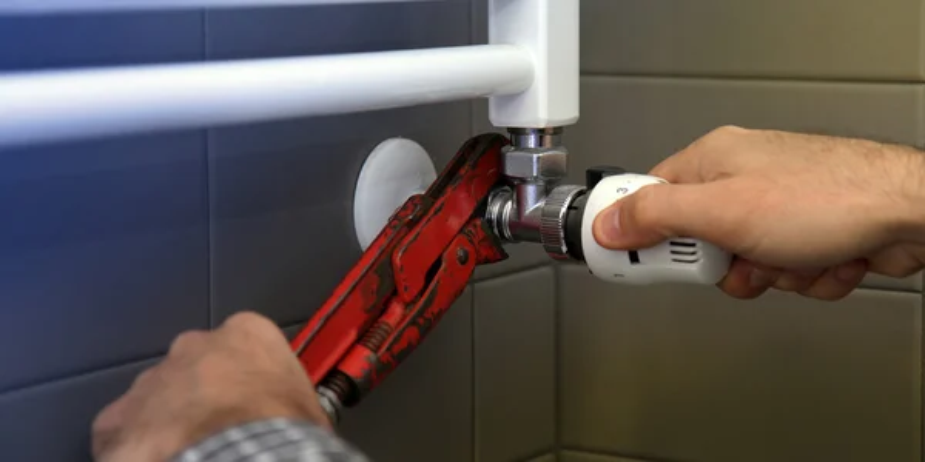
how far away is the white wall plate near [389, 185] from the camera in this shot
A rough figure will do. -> Looks like 38 inches.
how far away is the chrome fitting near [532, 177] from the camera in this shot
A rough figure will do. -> Looks like 35 inches.
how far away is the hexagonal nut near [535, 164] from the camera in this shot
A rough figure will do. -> Looks like 35 inches.
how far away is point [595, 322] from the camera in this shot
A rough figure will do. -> Looks like 43 inches.
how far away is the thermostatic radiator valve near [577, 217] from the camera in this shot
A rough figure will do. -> Looks like 34 inches.
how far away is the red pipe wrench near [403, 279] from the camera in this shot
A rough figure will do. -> Looks like 34 inches.
